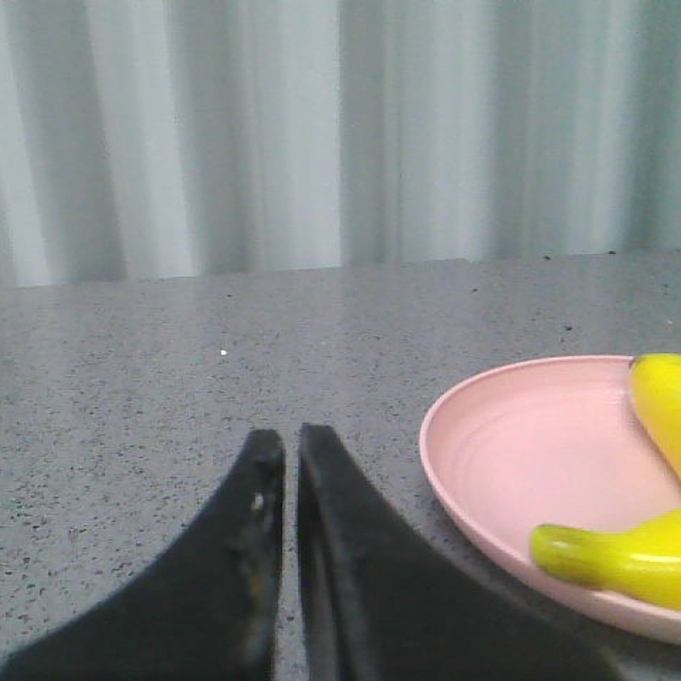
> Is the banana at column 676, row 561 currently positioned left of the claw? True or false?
false
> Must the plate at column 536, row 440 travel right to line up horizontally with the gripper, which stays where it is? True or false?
false
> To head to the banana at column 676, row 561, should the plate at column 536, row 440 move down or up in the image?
down
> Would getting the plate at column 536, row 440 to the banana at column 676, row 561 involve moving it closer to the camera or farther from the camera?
closer
